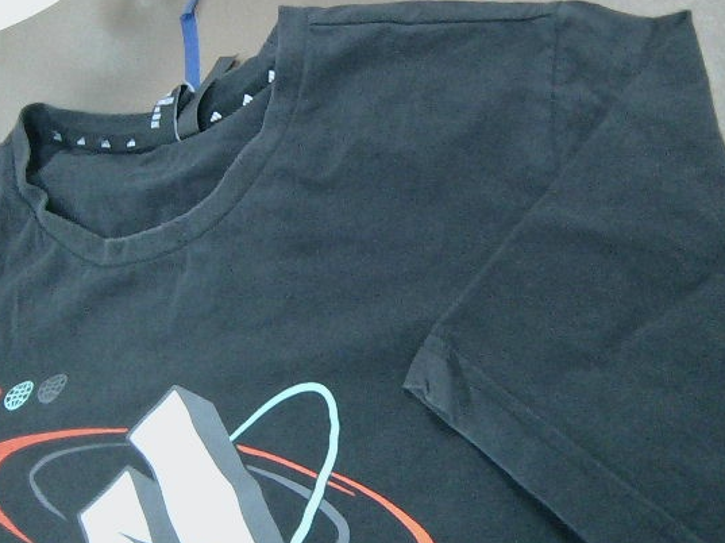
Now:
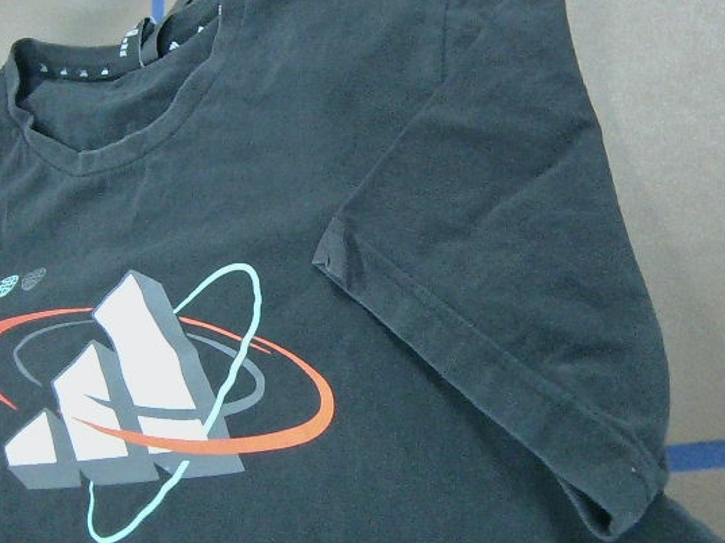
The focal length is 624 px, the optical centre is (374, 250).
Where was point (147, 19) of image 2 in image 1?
[184, 86]
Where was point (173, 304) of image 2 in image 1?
[229, 429]
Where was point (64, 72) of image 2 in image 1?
[81, 141]
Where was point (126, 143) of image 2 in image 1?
[162, 231]
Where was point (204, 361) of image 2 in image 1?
[270, 501]
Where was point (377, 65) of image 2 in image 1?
[470, 149]
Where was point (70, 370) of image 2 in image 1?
[101, 502]
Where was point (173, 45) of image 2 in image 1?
[214, 116]
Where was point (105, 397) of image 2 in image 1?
[146, 539]
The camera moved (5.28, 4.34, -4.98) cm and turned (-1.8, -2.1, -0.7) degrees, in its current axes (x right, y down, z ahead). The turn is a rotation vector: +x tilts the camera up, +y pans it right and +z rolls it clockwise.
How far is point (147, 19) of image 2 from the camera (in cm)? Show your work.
Match in image 1: (184, 86)
Lens distortion: small
Corrected for the turn = (184, 86) rotated by (1.8, 2.1, 0.7) degrees = (209, 65)
Shift in x = 209 - 147 = 62 px
Pixels from centre = 209 - 374 = -165 px
Depth = (focal length * move right - pixels from centre * move ahead) / shift = (624 * 5.28 - (-165) * (-4.98)) / 62 = (3294.72 - 821.7) / 62 = 2473.02 / 62 = 39.9 cm
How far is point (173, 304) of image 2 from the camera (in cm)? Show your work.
Match in image 1: (229, 429)
Lens distortion: small
Corrected for the turn = (229, 429) rotated by (1.8, 2.1, 0.7) degrees = (252, 405)
Shift in y = 405 - 304 = 101 px
Pixels from centre = 405 - 250 = 155 px
Depth = (focal length * move down - pixels from centre * move ahead) / shift = (624 * 4.34 - 155 * (-4.98)) / 101 = (2708.16 - (-771.9)) / 101 = 3480.06 / 101 = 34.5 cm
